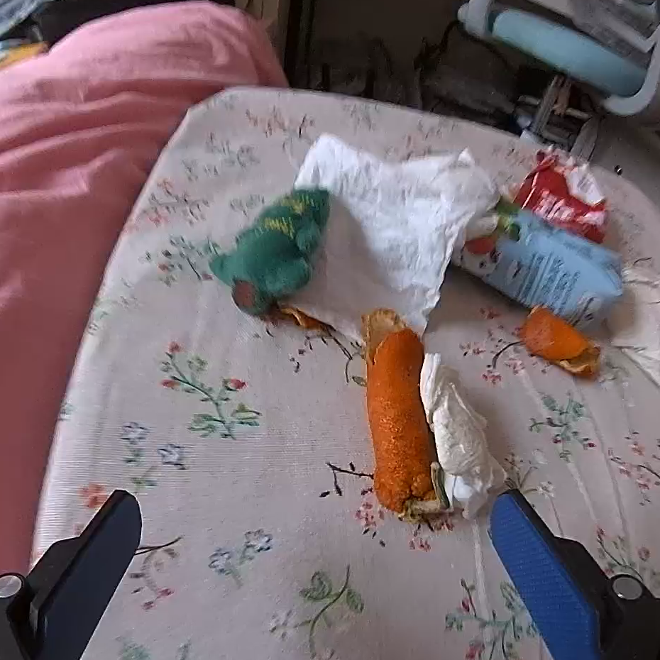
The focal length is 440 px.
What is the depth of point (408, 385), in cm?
16.6
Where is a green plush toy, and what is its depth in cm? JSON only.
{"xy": [277, 248], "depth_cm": 18.1}
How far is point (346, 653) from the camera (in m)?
0.124
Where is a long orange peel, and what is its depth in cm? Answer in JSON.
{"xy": [396, 415], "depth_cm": 16.0}
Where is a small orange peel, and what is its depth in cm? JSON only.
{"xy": [561, 341], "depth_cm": 20.3}
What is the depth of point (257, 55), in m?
0.425
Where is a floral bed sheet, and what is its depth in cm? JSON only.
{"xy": [288, 621], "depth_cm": 12.9}
